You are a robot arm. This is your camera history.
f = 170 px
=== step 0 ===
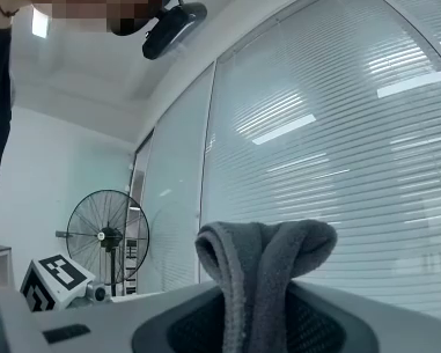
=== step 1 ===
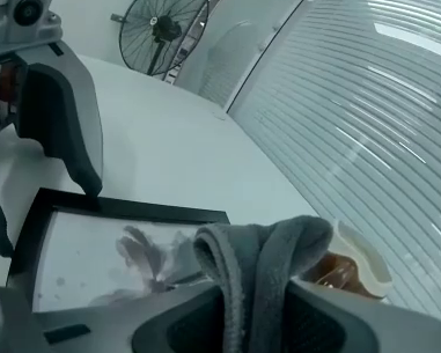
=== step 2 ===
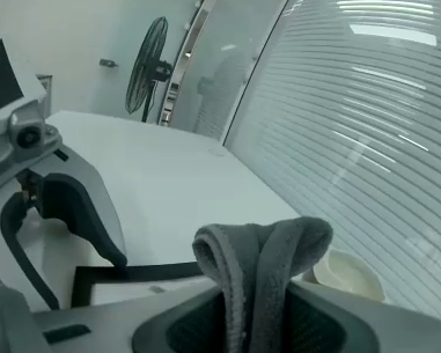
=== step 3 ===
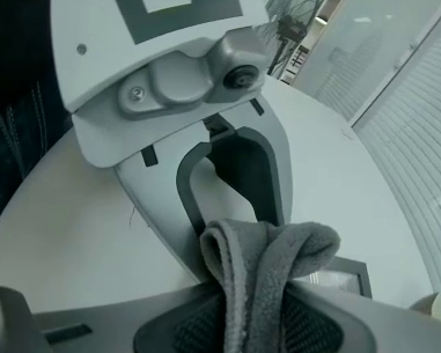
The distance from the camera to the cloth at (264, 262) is 3.2 in.
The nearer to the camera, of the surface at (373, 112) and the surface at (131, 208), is the surface at (131, 208).
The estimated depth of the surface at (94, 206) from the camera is 5.7 in.
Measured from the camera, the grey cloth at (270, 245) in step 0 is 3.4 in away.
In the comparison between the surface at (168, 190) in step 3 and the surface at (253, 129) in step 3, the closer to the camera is the surface at (168, 190) in step 3.
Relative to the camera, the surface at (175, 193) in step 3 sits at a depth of 3.3 in.
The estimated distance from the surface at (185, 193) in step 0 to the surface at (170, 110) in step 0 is 40.5 in.
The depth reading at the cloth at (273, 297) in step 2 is 2.6 in.
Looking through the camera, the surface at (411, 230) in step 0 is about 9.2 in away.
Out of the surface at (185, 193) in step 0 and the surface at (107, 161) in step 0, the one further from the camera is the surface at (107, 161) in step 0.
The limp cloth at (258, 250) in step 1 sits 3.5 in from the camera.
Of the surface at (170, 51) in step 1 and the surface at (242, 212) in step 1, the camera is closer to the surface at (242, 212) in step 1.
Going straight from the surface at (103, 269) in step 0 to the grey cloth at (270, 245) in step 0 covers 65.8 in.
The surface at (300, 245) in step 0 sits 3.4 in from the camera.
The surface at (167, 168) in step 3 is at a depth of 3.2 in.
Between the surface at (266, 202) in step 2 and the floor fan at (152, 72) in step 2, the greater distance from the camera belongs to the floor fan at (152, 72) in step 2.
